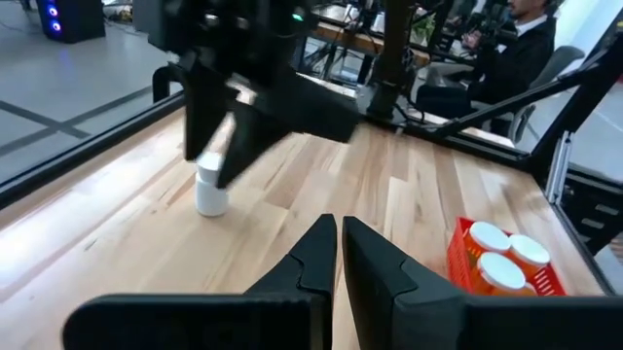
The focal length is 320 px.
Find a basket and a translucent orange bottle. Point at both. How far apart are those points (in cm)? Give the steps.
Basket: at (546, 282), depth ≈ 36.6 cm
Translucent orange bottle: at (498, 278), depth ≈ 31.5 cm
Gap across the image ≈ 8.9 cm
Depth gap = 36.6 - 31.5 = 5.1 cm
Straight-line distance = sqrt(gap across the image^2 + depth gap^2) = sqrt(8.9^2 + 5.1^2) = 10.3 cm
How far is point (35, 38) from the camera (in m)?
2.842
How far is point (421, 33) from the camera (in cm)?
176.6
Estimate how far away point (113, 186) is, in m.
0.393
